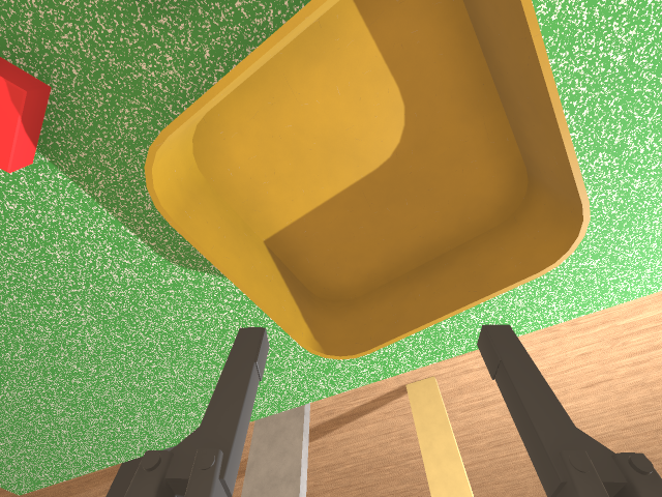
what's the real distance the bin at (378,168) to the block at (20,116)
Reply in plain English.
Looks like 0.314m.
Using depth, how far is the point at (601,151) from the point at (12,78)? Reply in plain English.
0.532m or so.
How long would a straight line from the point at (190,299) to the point at (533,340) be? Reply in plain English.
1.581m or so.
Find out if the block at (20,116) is farther than 0.1m from the camera
True or false?
True
the depth at the bin at (378,168)? Reply in plain English.
I'd estimate 0.332m.
Which of the point at (640,166) and the point at (12,78) is the camera farther from? Reply in plain English.
The point at (640,166) sits farther back.
what is distance of the point at (190,299) to the camera
Reply in plain English.
Somewhere near 0.426m.
